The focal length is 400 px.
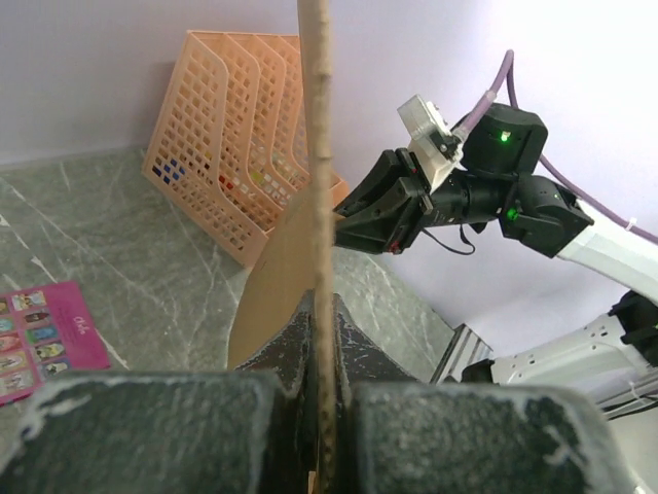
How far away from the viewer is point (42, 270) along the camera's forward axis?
52.2 cm

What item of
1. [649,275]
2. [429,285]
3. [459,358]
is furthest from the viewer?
[429,285]

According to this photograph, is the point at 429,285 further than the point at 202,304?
Yes

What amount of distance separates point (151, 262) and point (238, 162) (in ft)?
0.77

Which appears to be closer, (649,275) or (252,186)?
(649,275)

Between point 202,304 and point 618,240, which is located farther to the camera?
point 202,304

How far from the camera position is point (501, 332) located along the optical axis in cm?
92.8

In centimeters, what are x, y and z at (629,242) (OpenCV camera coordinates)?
(32.5, -0.8, 42.9)

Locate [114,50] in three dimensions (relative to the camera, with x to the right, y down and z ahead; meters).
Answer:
(-0.319, -0.297, 0.596)

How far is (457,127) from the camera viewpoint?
0.36 meters

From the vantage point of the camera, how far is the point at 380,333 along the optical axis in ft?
2.59

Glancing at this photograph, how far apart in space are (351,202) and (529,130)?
0.599 feet

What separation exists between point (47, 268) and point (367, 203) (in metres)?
0.43

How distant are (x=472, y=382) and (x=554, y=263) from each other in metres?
0.34

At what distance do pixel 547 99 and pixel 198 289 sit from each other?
702mm

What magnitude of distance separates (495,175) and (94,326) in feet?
1.66

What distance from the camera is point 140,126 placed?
74.9 cm

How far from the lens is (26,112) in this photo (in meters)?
0.57

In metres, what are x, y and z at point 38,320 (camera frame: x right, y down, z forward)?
(-0.347, 0.085, 0.476)

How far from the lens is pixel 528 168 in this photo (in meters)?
0.41

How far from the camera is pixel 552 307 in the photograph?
2.793 ft

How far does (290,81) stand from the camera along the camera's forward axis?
2.586 ft

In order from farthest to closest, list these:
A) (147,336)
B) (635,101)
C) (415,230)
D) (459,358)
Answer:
(459,358), (635,101), (147,336), (415,230)
